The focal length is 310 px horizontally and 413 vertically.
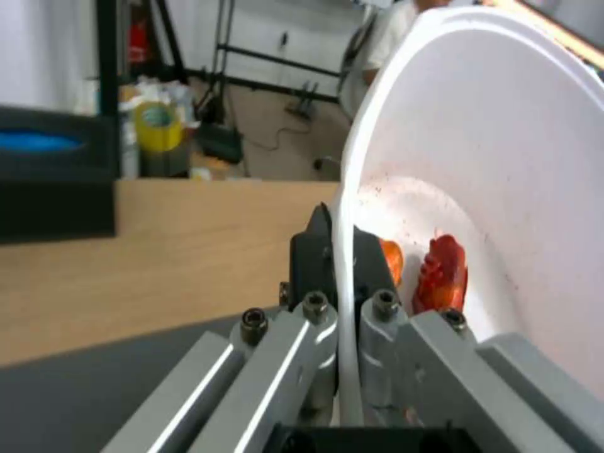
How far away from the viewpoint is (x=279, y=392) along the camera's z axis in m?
0.073

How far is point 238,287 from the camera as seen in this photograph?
500 millimetres

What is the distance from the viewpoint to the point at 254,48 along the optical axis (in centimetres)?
278.9

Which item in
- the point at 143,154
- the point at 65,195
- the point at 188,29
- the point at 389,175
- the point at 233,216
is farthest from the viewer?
the point at 188,29

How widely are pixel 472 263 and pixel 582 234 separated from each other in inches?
2.59

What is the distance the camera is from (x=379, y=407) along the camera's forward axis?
9.9 cm

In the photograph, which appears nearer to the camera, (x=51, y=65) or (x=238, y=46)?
(x=51, y=65)

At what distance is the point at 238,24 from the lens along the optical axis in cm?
262.1

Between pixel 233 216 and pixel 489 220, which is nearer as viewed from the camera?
pixel 489 220

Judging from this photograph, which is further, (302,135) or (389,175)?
(302,135)

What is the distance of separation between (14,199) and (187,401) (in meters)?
0.475

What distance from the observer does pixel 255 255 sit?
0.557 meters

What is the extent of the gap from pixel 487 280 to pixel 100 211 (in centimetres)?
49.2

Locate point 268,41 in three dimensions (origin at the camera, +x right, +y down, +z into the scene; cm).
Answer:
(-30.2, -128.3, 280.1)

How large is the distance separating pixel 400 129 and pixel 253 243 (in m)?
0.411

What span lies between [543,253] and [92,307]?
0.490 m

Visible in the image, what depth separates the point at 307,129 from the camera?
2.906 metres

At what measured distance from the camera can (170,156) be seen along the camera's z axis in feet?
2.747

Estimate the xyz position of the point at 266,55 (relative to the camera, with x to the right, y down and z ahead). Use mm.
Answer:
(-307, -1142, 2695)

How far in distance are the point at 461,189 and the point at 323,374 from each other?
0.182m

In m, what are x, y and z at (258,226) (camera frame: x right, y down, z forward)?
(-0.085, -0.002, 0.605)

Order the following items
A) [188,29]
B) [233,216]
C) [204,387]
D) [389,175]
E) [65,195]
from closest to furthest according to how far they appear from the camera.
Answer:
[204,387] → [389,175] → [65,195] → [233,216] → [188,29]

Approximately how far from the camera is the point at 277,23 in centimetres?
274.4
